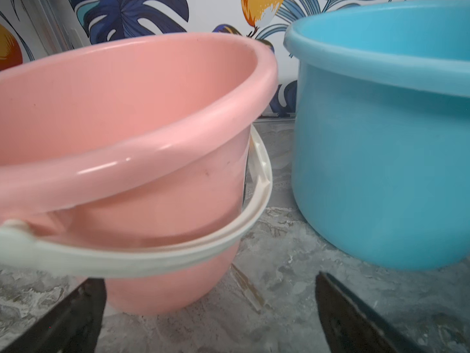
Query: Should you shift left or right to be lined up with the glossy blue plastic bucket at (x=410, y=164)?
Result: right
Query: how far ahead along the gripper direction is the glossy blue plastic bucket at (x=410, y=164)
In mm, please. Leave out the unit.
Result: 53
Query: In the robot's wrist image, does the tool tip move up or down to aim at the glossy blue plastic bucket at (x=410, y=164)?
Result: up
